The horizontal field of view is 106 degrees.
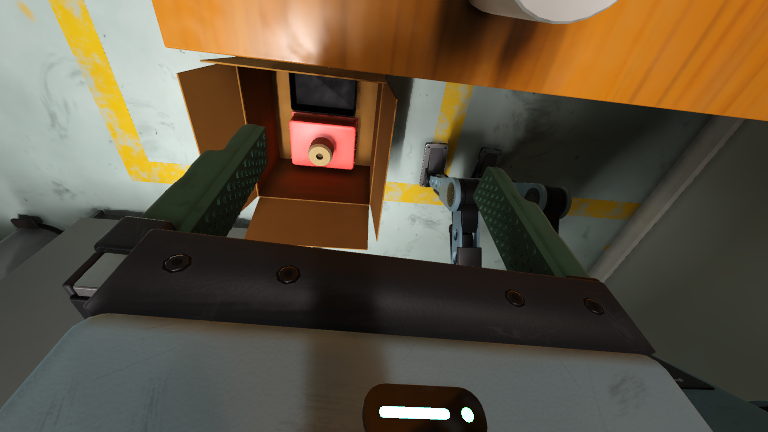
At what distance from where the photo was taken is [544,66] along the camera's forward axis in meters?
0.209

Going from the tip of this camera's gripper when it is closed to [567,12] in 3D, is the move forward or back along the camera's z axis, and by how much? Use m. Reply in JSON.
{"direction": "back", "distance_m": 0.027}

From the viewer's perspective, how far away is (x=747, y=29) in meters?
0.200

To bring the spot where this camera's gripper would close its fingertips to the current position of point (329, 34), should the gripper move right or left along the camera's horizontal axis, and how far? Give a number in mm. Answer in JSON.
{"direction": "left", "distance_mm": 34}

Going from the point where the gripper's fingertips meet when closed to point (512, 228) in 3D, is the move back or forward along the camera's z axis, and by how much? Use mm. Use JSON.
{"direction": "back", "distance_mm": 28}

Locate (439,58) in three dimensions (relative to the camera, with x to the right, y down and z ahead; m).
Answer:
(0.039, -0.110, 0.204)

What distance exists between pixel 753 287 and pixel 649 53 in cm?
137.6

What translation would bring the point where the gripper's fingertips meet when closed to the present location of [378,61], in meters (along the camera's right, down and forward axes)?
(-0.001, -0.081, 0.053)

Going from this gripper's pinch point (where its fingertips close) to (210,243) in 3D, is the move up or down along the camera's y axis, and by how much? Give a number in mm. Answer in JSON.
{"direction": "down", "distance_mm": 32}

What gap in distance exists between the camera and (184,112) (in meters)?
1.056

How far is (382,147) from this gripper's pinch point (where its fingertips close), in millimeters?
626

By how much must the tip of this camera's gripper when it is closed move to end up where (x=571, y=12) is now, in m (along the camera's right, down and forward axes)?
(0.082, -0.060, -0.027)

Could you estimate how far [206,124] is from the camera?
2.178ft

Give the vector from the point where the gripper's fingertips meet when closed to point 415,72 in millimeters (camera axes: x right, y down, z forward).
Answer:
(25, -76, 58)

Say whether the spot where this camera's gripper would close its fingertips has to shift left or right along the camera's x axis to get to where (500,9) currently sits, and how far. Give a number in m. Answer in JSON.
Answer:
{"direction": "right", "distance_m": 0.062}

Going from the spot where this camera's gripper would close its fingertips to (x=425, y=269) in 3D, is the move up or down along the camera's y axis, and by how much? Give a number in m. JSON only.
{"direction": "down", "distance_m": 0.039}

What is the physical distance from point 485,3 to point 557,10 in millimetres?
50

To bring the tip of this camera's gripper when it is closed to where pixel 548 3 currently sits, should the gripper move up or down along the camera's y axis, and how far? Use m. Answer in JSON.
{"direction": "up", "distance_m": 0.062}

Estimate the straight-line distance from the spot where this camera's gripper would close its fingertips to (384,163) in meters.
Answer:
0.586
